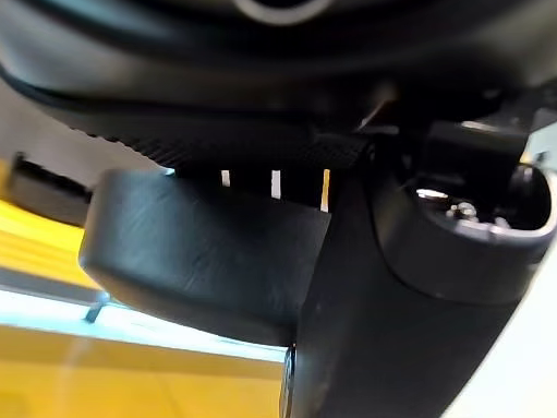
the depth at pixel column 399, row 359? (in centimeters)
7.0 cm

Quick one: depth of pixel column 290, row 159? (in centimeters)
8.1 cm

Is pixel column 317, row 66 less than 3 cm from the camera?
no

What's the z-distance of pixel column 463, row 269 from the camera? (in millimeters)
60 mm

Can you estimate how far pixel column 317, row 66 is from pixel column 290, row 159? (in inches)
1.2 in

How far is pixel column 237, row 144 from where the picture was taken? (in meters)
0.071 m

